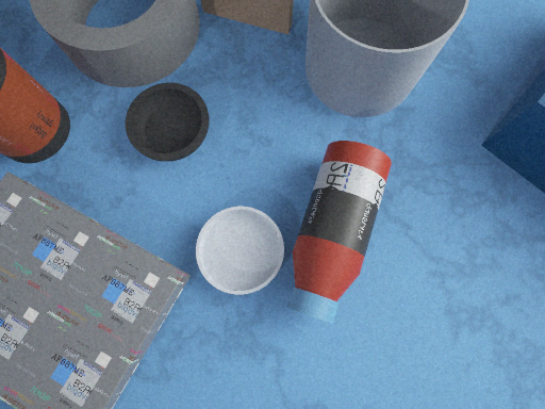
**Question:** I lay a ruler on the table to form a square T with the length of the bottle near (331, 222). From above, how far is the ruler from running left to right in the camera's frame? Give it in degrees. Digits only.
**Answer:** 21

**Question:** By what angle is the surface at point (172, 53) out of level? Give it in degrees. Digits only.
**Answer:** 90

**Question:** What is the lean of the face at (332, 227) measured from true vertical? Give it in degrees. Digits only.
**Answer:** 79

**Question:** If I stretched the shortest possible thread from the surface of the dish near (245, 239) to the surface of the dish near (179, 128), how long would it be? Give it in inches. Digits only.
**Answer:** 2

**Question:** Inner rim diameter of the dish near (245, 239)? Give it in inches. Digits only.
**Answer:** 2

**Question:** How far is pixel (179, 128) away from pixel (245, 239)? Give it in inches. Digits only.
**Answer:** 4

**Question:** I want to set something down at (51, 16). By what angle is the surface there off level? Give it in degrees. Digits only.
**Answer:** 0

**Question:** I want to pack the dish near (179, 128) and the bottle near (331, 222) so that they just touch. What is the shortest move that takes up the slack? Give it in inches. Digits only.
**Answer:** 3

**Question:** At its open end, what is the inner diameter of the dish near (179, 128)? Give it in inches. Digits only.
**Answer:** 2

